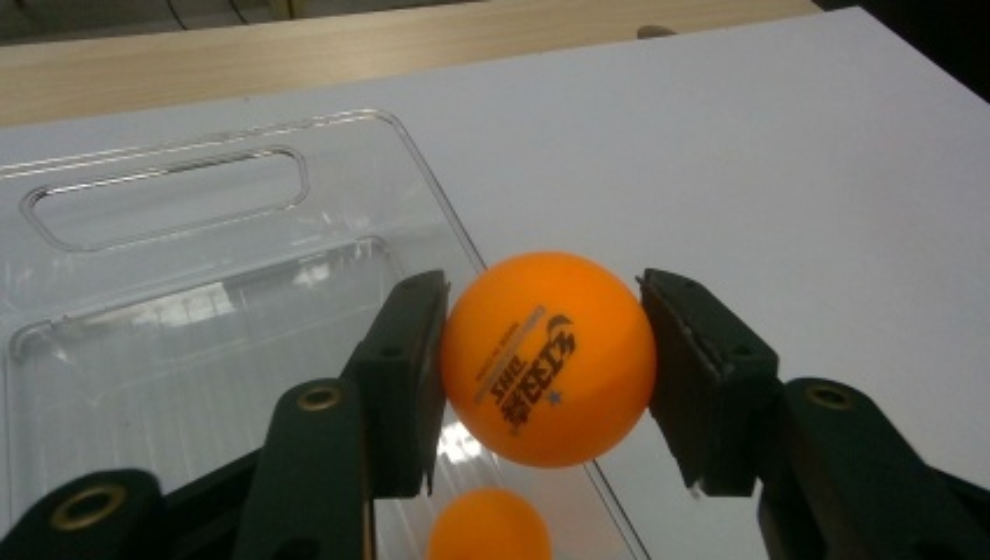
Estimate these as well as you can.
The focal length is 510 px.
Query: Quick check: width of the orange ball at (547,353)? Answer in cm. A rough figure will do.
Result: 4 cm.
